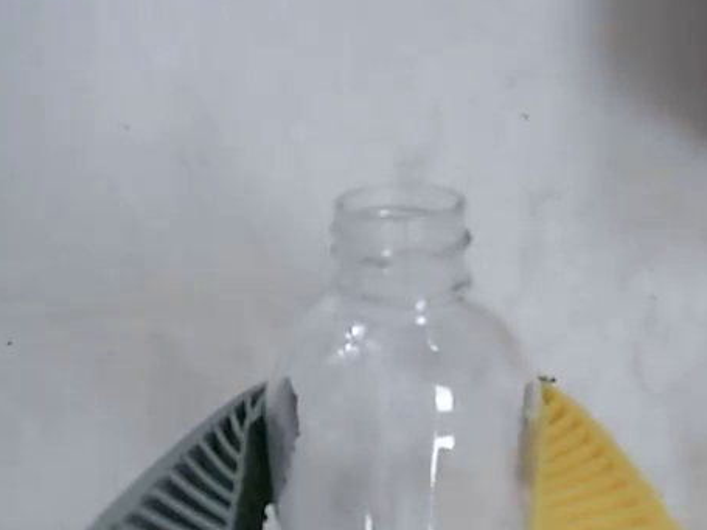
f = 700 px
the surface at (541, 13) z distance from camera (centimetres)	18.4
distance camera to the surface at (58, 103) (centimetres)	20.0
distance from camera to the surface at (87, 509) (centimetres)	18.9
